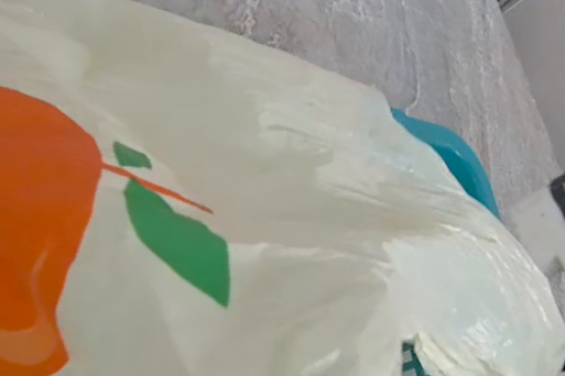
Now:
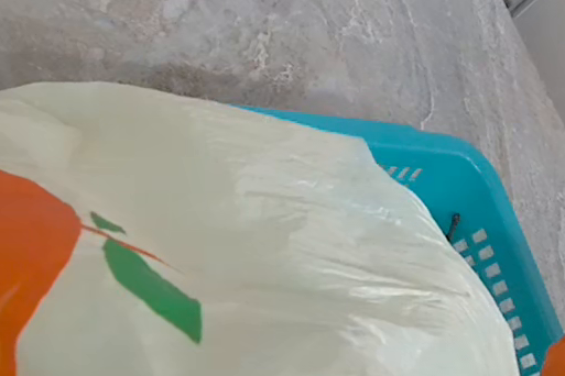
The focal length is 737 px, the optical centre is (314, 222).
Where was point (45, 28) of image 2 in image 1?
out of view
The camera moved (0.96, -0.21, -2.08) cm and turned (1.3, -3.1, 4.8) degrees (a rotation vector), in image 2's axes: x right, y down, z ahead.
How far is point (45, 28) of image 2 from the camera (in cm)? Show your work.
Same point in image 1: out of view, so can't triangulate
Depth ≈ 42.0 cm
